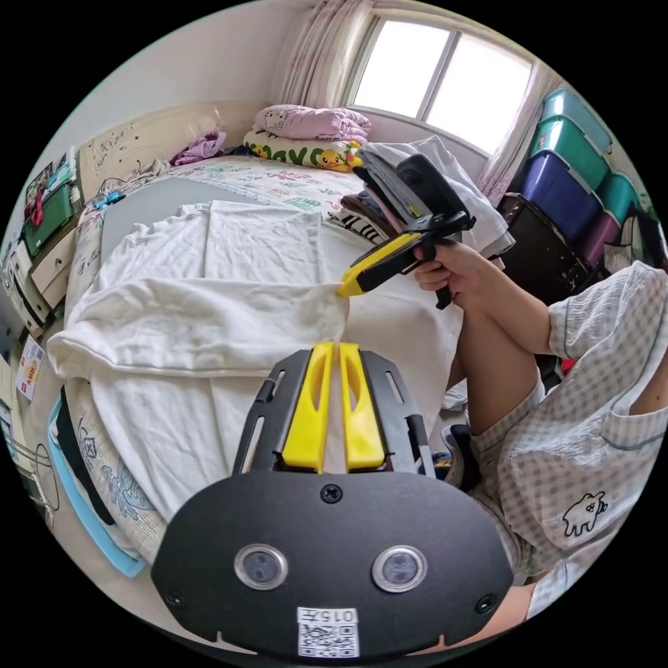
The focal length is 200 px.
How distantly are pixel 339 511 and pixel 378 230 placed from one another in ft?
1.77

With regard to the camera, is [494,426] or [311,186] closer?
[494,426]

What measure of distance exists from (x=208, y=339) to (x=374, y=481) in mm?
214

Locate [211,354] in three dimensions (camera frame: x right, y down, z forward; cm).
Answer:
(-13.1, 1.6, 18.0)

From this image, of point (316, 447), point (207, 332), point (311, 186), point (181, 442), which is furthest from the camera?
point (311, 186)

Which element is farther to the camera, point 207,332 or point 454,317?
point 454,317

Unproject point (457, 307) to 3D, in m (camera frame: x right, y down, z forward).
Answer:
(0.254, -0.067, 0.362)

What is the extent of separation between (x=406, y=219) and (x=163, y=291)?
0.49 metres

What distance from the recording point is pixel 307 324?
23.2cm

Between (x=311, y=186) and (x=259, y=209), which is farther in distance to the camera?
(x=311, y=186)

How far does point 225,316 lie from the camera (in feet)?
0.68

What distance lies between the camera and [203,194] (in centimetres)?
46.8

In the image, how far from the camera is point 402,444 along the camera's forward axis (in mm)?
63

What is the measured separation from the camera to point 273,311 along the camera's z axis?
0.762ft

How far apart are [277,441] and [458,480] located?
21.18 inches

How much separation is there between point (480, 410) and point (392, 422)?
1.543 ft

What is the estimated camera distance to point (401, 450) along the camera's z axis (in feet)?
0.20

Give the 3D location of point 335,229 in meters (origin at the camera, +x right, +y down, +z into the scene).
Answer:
(-0.004, -0.246, 0.396)

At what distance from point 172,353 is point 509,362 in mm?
557

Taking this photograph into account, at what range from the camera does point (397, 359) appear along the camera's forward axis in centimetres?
24.5

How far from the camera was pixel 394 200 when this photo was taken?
0.39 m

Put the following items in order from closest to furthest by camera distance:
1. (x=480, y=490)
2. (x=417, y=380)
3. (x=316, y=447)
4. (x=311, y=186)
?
(x=316, y=447) < (x=417, y=380) < (x=480, y=490) < (x=311, y=186)

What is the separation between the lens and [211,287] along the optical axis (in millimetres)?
224
